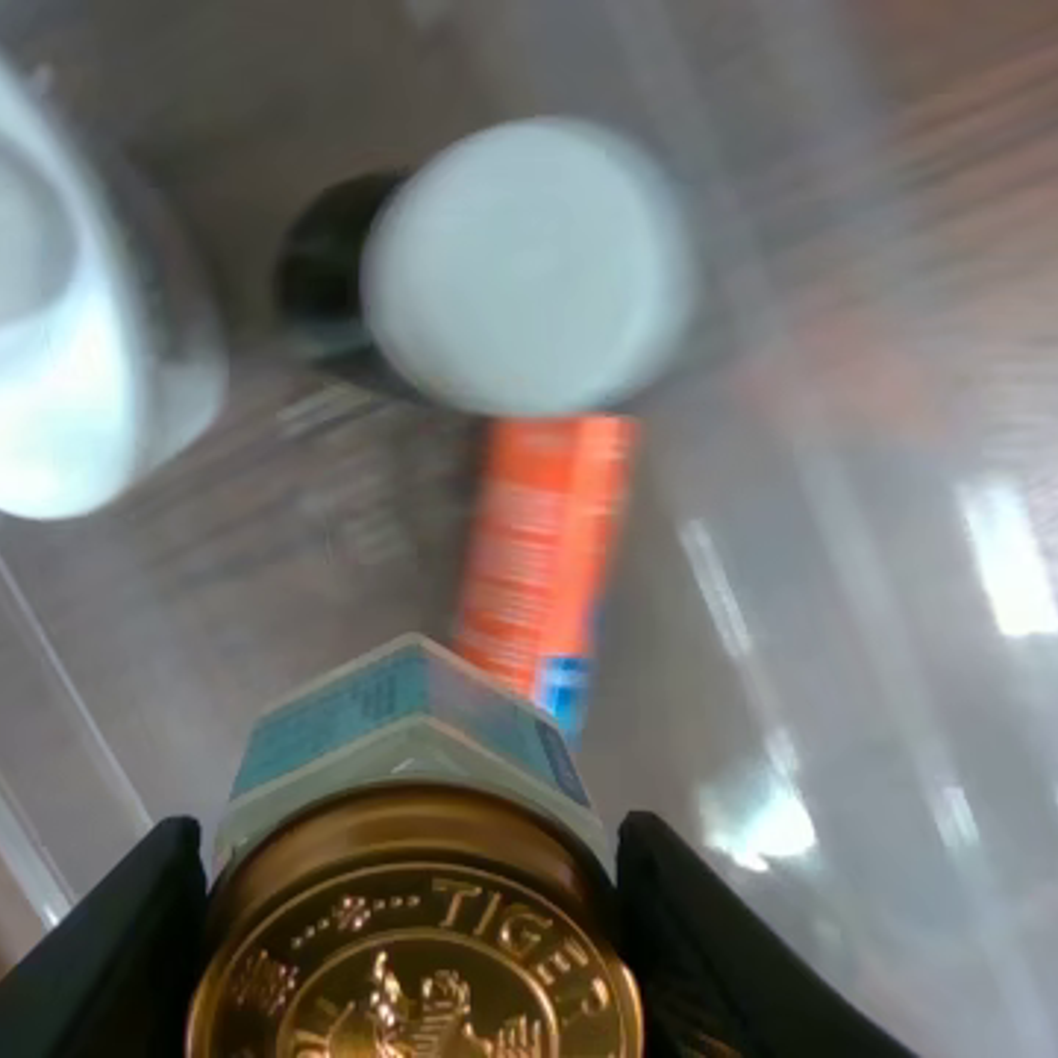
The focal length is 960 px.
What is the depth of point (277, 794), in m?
0.09
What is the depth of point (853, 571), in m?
0.23
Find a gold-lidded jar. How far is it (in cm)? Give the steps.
Position in the image: (407, 915)
Endpoints: (210, 919), (606, 919)
Size in pixels = 606 - 210 = 396 px
True size ≈ 3.3 cm
Distance = focal length · true size / size in pixels = 960 · 3.3 / 396 = 8.0 cm
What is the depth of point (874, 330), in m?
0.22
